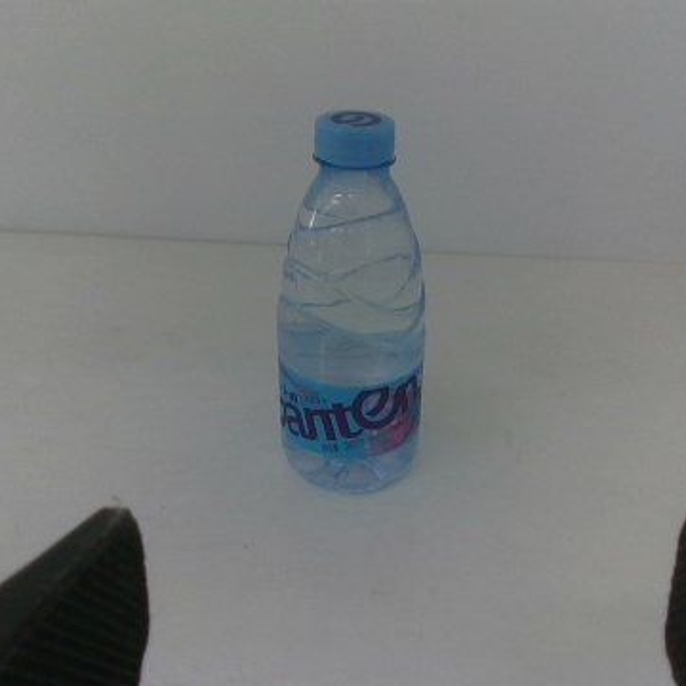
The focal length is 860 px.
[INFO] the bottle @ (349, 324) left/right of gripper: Left
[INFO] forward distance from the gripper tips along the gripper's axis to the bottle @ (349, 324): 0.227 m
